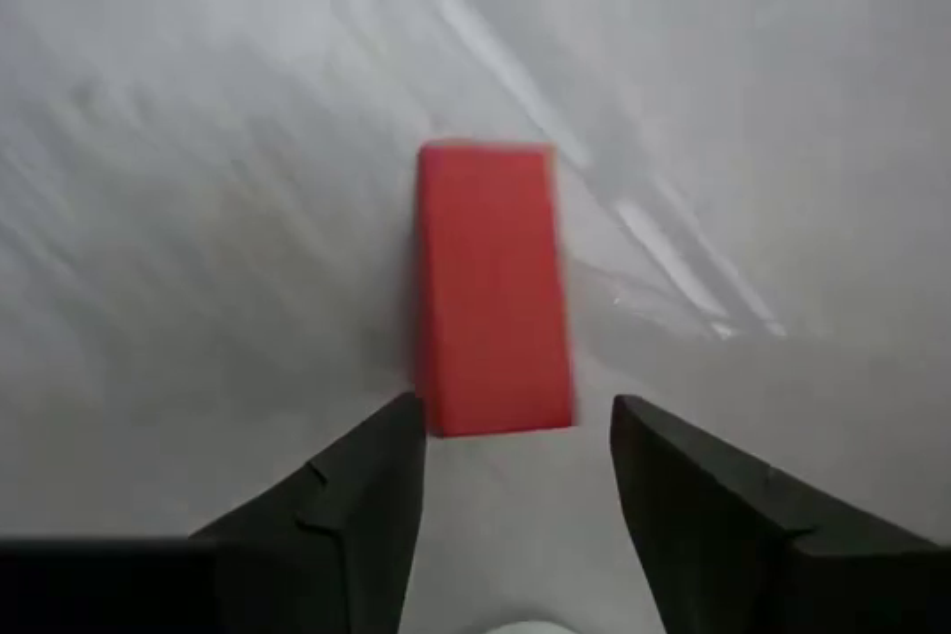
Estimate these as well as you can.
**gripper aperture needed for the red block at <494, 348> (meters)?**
0.027

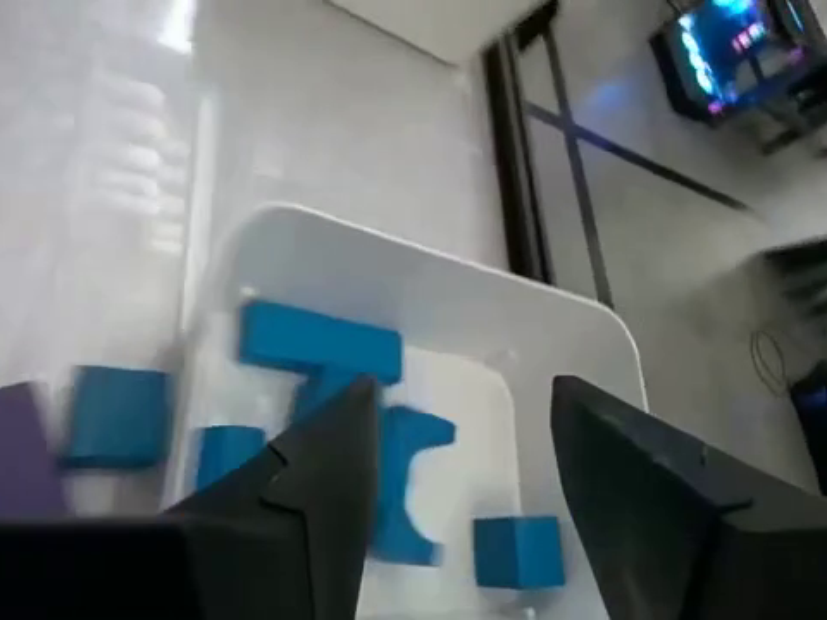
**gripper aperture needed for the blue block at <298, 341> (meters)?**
0.025

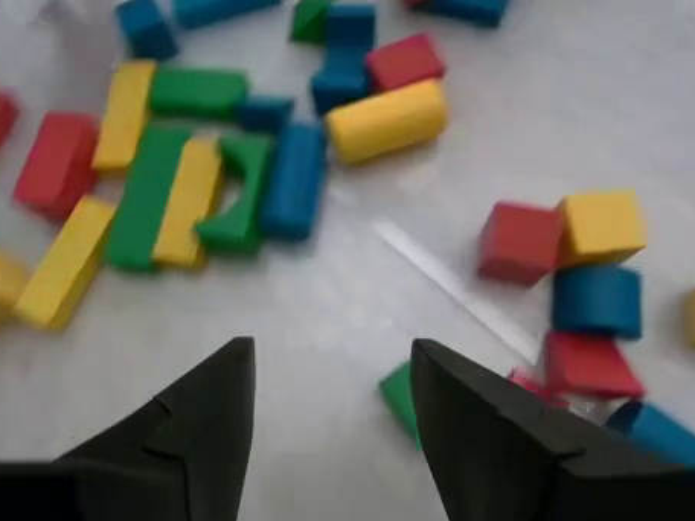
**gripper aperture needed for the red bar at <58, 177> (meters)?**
0.038

